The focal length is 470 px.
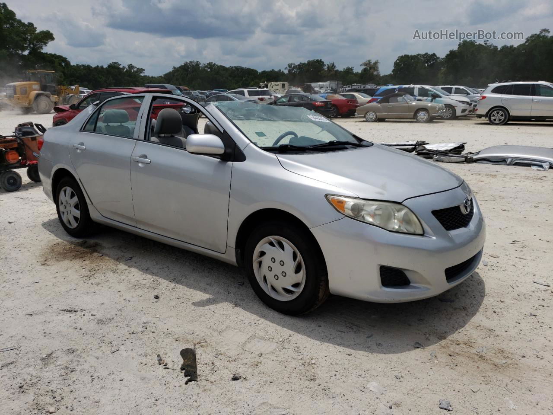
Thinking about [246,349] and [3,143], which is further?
[3,143]

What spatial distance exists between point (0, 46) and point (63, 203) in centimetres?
6738

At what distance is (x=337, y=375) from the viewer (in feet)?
9.43

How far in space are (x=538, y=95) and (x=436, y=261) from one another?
17.3 m

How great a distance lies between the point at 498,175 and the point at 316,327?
243 inches

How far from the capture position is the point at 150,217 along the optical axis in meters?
4.35

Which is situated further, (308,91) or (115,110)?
(308,91)

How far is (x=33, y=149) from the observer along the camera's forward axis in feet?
27.2

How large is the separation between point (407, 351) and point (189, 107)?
9.72 feet

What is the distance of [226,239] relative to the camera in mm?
3785

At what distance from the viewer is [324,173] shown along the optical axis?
337cm

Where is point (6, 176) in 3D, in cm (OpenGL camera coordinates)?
(-459, 53, -796)

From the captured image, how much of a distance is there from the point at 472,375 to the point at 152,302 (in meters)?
2.44

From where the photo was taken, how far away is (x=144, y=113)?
4582mm

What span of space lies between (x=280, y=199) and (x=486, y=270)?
228 cm

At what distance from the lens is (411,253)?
3.06 m

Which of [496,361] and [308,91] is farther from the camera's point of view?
[308,91]

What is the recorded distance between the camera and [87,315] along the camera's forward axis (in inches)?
143

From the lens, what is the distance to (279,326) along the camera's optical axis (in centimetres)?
343

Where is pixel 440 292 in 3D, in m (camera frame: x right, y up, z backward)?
(1.14, -0.59, -3.25)

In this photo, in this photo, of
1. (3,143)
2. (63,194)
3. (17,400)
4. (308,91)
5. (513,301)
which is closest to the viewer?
(17,400)

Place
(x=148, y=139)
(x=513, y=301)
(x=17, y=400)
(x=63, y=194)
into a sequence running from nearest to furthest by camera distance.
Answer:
1. (x=17, y=400)
2. (x=513, y=301)
3. (x=148, y=139)
4. (x=63, y=194)

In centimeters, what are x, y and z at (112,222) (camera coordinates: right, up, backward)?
(-169, -15, -483)
